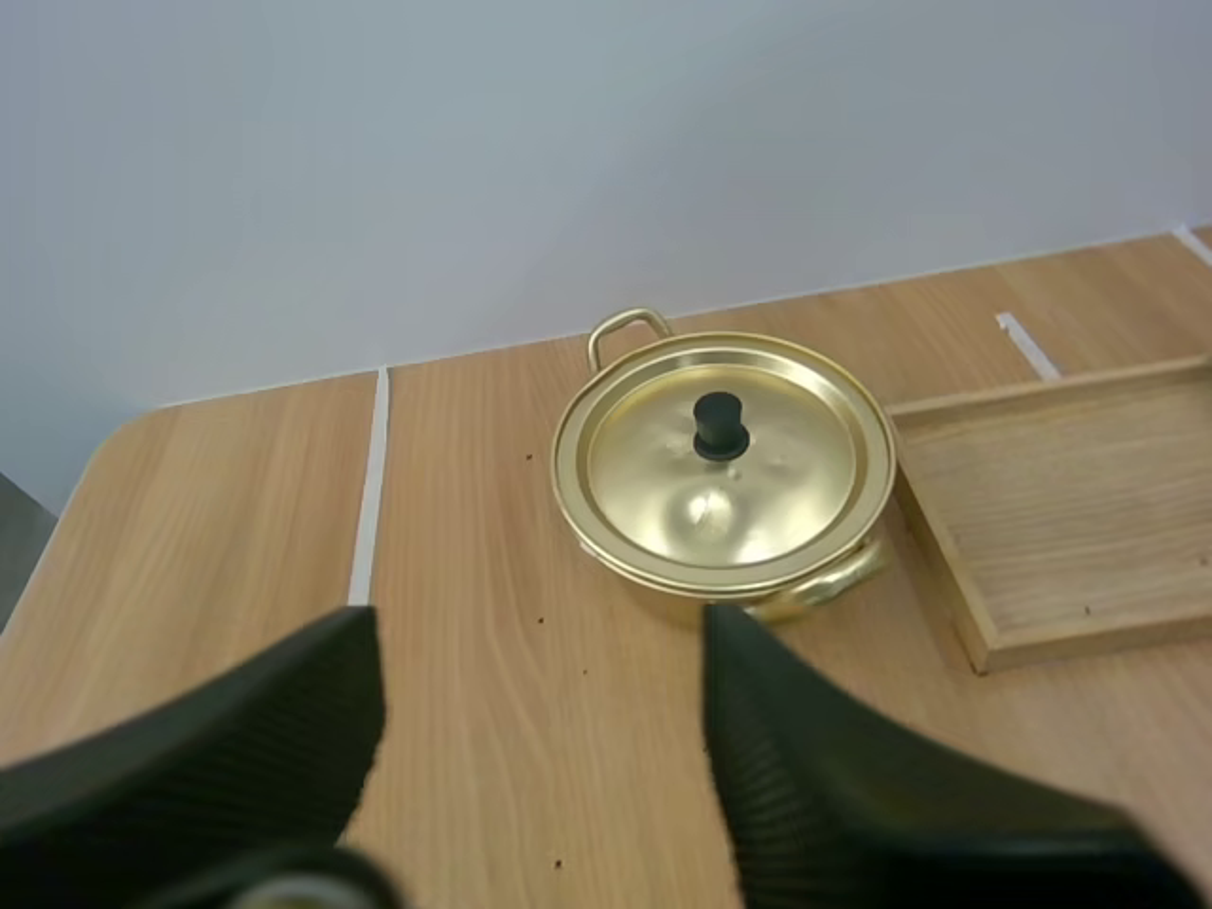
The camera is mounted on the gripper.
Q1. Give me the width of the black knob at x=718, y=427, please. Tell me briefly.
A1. About 1.0 inches.

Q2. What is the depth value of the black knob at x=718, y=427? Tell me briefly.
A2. Somewhere near 13.7 inches.

